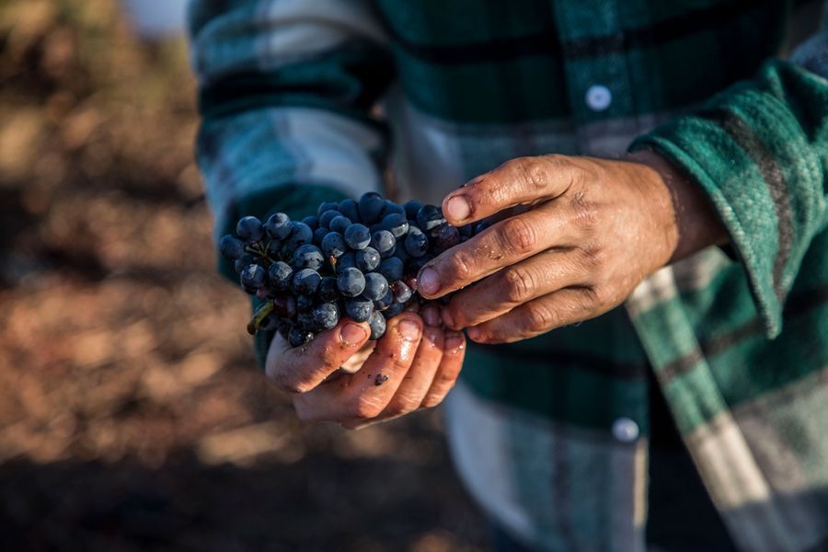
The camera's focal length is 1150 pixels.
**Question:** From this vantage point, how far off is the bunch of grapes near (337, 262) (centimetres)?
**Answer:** 63 cm

